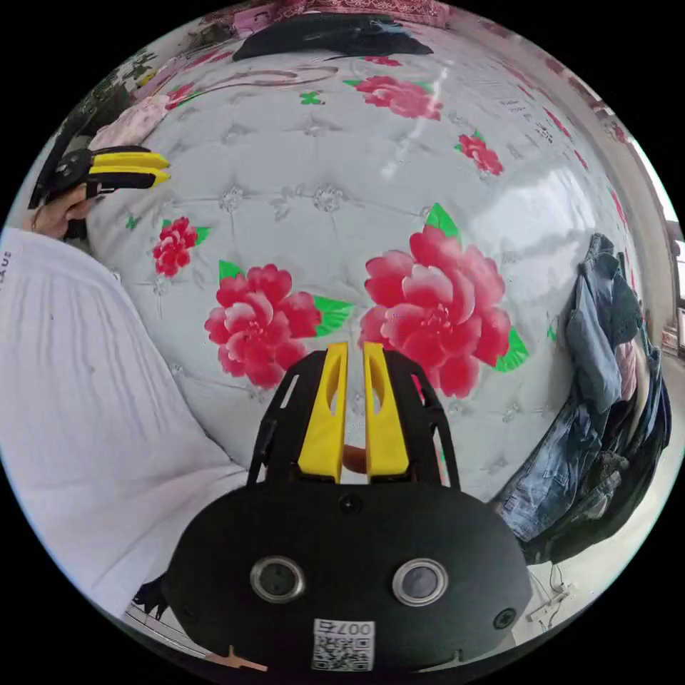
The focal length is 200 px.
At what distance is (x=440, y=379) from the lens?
21.4cm

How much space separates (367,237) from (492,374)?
22.4 cm

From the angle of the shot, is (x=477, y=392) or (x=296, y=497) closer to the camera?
(x=296, y=497)

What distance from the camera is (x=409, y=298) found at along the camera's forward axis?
0.198 m

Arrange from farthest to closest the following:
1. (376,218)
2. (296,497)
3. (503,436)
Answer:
(503,436), (376,218), (296,497)

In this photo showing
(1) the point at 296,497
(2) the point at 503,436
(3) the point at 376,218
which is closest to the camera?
(1) the point at 296,497

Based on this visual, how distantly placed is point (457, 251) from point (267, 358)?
0.242 meters

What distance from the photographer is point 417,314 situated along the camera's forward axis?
20.1 centimetres

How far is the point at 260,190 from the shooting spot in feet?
0.565

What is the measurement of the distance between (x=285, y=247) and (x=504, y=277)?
26.5cm

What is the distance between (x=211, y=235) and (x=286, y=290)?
4.65 inches

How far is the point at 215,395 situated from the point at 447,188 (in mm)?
379

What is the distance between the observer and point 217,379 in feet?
0.677

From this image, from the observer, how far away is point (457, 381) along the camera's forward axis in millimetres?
215

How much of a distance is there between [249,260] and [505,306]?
307 millimetres

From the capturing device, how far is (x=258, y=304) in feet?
0.638

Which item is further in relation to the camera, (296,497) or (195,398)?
(195,398)

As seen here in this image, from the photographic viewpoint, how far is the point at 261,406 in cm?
21.3

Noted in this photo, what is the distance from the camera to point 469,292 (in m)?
0.198

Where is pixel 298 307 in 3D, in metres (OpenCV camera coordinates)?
(-0.045, -0.044, 0.197)

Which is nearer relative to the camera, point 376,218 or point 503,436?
point 376,218

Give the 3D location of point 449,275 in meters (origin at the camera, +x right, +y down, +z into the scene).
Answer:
(0.117, -0.083, 0.195)

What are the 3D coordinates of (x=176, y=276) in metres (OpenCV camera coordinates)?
(-0.203, -0.091, 0.184)
